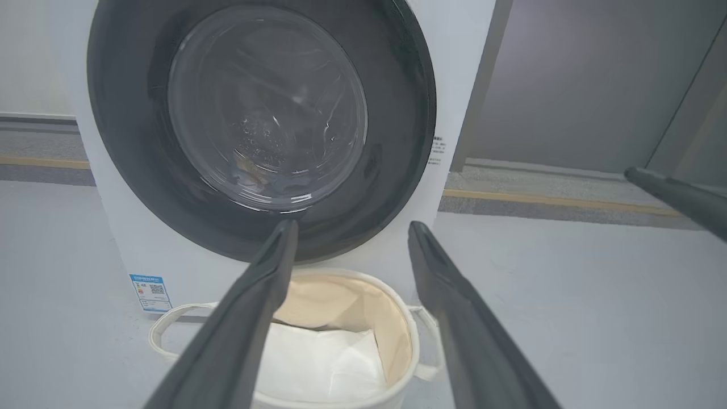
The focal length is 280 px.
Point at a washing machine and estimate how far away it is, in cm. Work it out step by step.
Location: (268, 109)
Edge pixels: (88, 156), (451, 156)
Size in pixels = 451 - 88 = 363 px
Physical size ≈ 60.2 cm
Distance = focal length * physical size / size in pixels = 280 * 60.2 / 363 = 46.4 cm
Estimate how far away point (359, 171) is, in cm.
46.2
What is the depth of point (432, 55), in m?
0.390
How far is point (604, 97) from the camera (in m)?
1.296
